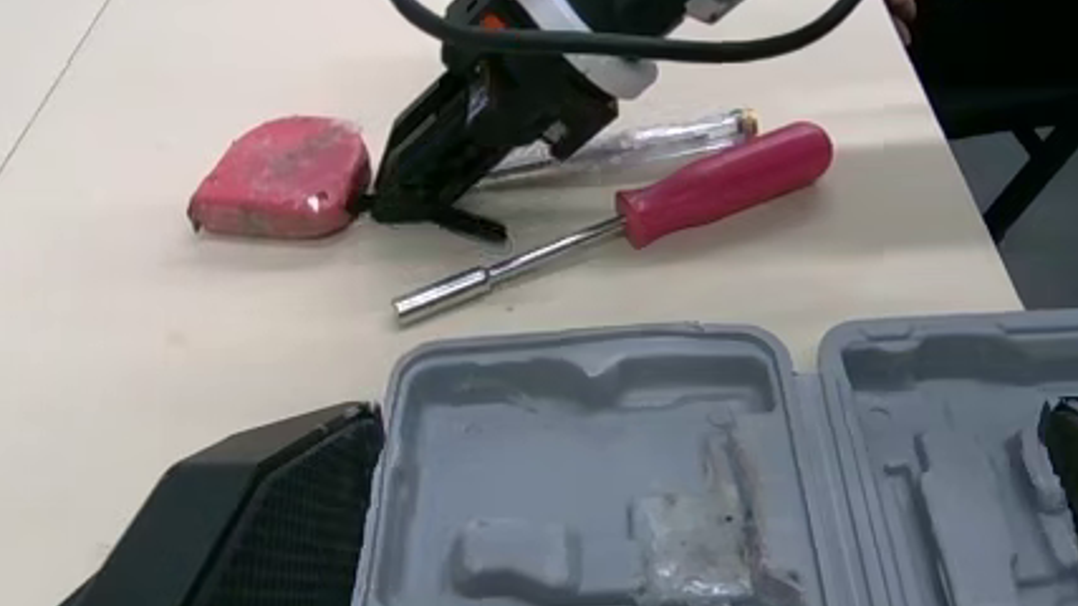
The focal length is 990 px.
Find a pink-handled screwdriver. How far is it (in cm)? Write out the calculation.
Position in the image: (778, 162)
Endpoints: (398, 314), (829, 142)
Apparent size = √((829 - 398)² + (314 - 142)²) = 464 px
Real size ≈ 17.3 cm
Distance from the camera = focal length · real size / apparent size = 990 · 17.3 / 464 = 36.9 cm
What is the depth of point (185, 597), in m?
0.06
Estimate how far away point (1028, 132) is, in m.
1.01
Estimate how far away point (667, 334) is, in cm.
30.6
